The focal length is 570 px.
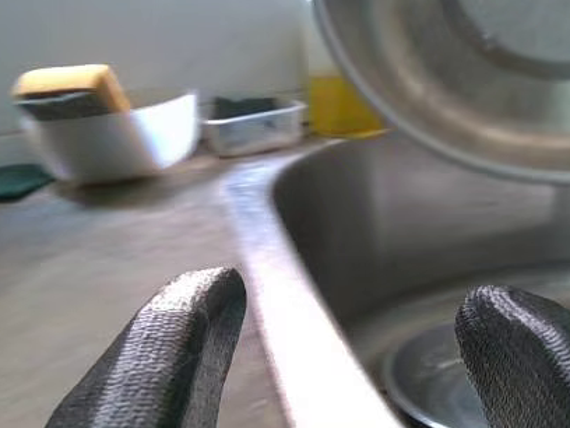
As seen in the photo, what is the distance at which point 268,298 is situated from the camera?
24.4 cm

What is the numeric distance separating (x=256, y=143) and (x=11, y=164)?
0.751 ft

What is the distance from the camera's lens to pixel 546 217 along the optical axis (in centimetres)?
54.4

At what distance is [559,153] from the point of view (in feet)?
0.584

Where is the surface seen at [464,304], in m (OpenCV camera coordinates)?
(0.034, 0.017, 0.104)

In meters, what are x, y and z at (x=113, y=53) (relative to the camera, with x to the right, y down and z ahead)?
(-0.151, -0.142, 0.517)

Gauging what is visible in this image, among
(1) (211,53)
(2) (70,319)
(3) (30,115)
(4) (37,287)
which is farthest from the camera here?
(1) (211,53)

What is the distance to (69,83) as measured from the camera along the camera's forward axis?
398mm

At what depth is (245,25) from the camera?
0.526m

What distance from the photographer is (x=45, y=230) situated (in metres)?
0.370

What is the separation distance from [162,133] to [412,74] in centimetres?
27.4

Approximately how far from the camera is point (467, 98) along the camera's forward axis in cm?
19.5

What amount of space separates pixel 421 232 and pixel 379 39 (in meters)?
0.352

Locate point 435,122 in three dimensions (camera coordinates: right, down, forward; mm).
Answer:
(50, -31, 188)

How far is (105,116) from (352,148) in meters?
0.205

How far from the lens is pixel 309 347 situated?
20.5 centimetres

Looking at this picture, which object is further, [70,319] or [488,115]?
[70,319]

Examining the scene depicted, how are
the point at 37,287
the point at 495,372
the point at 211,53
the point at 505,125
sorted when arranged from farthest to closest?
1. the point at 211,53
2. the point at 37,287
3. the point at 505,125
4. the point at 495,372

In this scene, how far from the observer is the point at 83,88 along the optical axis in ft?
1.294

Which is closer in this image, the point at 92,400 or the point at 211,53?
the point at 92,400

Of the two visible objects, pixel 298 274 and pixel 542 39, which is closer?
pixel 542 39

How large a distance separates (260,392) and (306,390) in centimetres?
1.6

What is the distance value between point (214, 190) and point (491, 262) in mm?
299
